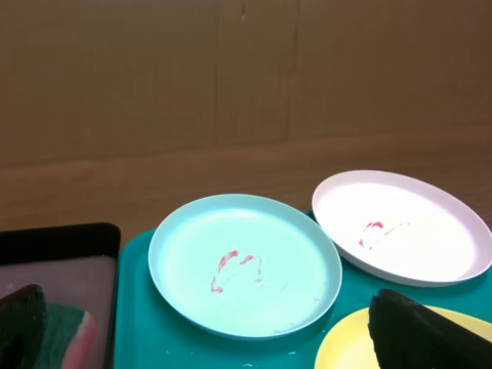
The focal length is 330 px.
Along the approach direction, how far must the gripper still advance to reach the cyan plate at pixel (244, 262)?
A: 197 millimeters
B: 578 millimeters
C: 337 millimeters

A

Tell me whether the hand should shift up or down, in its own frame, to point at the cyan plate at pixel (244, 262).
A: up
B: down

B

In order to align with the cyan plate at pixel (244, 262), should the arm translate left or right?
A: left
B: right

B

